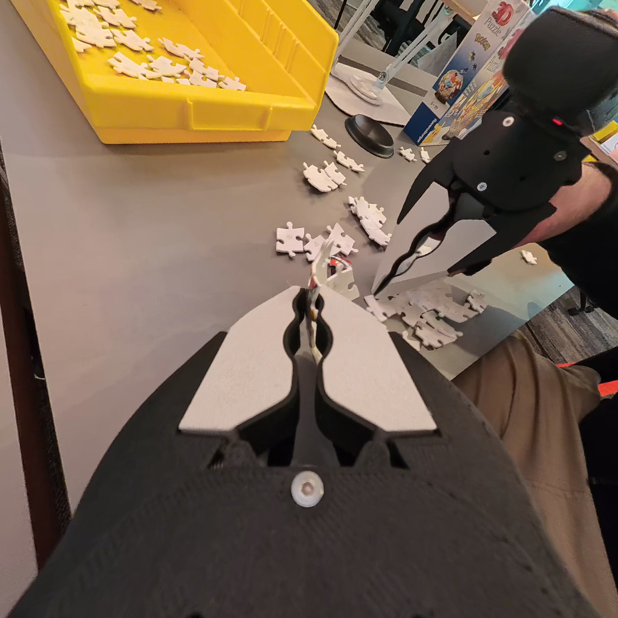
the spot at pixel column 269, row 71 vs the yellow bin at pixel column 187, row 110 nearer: The yellow bin at pixel column 187, row 110
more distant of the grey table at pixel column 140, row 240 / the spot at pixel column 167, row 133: The spot at pixel column 167, row 133
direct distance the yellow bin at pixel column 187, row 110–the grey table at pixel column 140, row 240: 10.7 cm
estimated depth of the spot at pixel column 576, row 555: 22.8 cm
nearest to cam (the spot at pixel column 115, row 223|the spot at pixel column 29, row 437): The spot at pixel column 29, row 437
